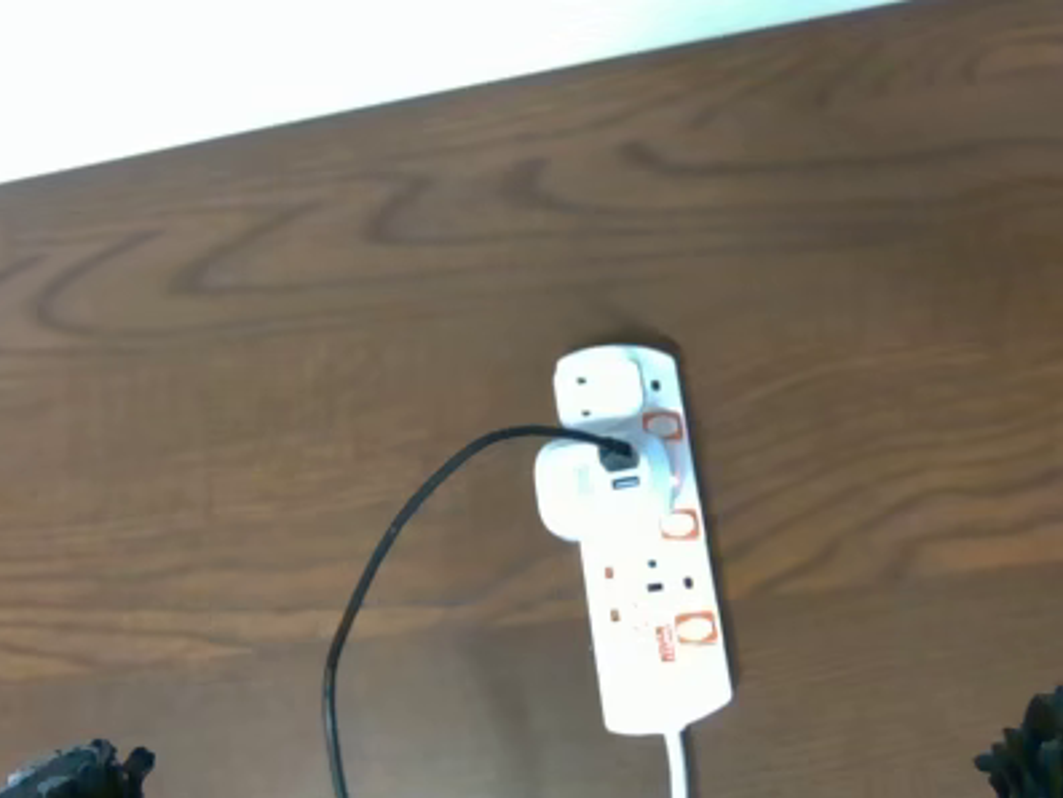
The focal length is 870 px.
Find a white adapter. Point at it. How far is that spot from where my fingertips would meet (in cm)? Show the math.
Where the fingertips would meet: pixel (540, 797), depth ≈ 9.5 cm
White adapter: pixel (625, 510), depth ≈ 42.9 cm
Ahead = object depth - fingertip depth = 42.9 - 9.5 = 33.4 cm
Right of the fingertips ≈ 4.1 cm
Down from the fingertips ≈ -1.9 cm
Distance = √(ahead² + right² + down²) = √(33.4² + 4.1² + (-1.9)²) = 33.7 cm
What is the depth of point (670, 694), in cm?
43.6
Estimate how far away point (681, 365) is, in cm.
50.5
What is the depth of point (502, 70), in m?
0.569
